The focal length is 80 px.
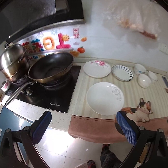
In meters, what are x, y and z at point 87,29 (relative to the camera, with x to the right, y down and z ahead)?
(0.026, -0.413, 0.500)

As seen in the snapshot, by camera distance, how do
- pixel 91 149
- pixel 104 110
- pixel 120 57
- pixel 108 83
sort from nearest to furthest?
pixel 104 110 < pixel 108 83 < pixel 120 57 < pixel 91 149

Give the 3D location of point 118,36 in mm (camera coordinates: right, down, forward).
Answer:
(262, -367, 488)

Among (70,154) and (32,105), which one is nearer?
(32,105)

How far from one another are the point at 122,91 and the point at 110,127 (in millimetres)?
255

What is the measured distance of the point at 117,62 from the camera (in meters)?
0.66

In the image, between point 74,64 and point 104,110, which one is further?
point 74,64

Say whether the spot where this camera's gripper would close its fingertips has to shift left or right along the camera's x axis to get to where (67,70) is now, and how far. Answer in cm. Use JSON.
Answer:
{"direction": "left", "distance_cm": 9.4}

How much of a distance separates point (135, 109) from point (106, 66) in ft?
1.36

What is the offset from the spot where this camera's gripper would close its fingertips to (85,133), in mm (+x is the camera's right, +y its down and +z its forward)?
(11, 196, 196)

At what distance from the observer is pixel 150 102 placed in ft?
1.31

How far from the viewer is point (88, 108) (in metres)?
0.42

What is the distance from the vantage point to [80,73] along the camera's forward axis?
2.026 feet

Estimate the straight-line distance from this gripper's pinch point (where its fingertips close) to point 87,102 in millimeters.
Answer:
322

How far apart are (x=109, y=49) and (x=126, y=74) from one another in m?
0.25

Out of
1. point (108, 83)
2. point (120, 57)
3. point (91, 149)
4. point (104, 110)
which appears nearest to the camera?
point (104, 110)

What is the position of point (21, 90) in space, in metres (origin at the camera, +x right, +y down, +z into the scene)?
(-0.337, 0.031, 0.327)

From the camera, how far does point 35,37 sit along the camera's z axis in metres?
0.57

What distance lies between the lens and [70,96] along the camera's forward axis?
47.8cm

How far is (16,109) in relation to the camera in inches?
16.38

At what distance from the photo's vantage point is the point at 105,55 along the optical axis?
0.65 metres

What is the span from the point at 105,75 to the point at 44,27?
0.59 meters

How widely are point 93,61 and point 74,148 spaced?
1109 millimetres

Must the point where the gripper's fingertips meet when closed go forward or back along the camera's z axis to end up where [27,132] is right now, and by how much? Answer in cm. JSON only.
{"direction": "back", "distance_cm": 7.2}

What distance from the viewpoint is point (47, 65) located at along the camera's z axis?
564mm

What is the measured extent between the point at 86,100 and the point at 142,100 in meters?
0.37
